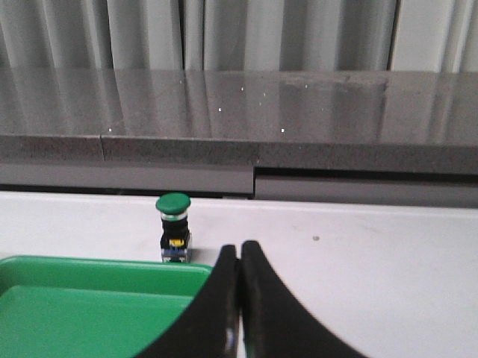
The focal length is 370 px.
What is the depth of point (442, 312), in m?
0.357
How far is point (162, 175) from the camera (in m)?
0.569
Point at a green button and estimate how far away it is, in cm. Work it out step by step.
Pixel: (173, 203)
Opposite edges: (156, 203), (190, 203)
Apparent size = 190 − 156 = 34 px
Real size ≈ 3.6 cm
Depth = focal length × real size / apparent size = 370 × 3.6 / 34 = 39.2 cm
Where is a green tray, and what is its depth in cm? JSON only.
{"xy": [67, 307], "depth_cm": 36.3}
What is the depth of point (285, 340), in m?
0.065
